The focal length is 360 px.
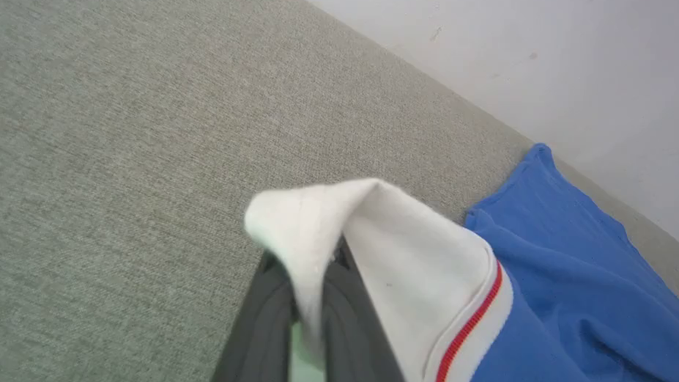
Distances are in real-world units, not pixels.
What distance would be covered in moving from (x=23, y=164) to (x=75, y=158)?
0.060 ft

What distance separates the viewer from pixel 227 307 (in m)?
0.15

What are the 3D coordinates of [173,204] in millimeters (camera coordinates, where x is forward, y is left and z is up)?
(157, 73, -6)

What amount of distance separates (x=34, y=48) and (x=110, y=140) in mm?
65

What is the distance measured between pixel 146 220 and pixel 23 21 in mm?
128

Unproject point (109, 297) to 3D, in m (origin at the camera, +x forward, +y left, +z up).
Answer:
(0.131, 0.084, -0.039)

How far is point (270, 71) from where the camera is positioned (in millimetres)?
237

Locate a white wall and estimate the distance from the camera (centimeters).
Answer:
(550, 18), 44.1 centimeters

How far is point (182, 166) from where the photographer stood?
0.547ft

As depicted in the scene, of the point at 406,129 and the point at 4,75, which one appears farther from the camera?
the point at 406,129

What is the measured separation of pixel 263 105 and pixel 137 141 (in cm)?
7.6

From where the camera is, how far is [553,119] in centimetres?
55.2

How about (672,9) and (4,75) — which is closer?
(4,75)

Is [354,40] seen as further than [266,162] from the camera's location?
Yes

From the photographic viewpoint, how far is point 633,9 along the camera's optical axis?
1.366 feet

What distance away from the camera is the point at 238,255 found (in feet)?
0.52

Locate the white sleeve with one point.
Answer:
(381, 253)

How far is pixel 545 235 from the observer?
0.938 ft

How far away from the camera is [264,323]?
6.7 cm
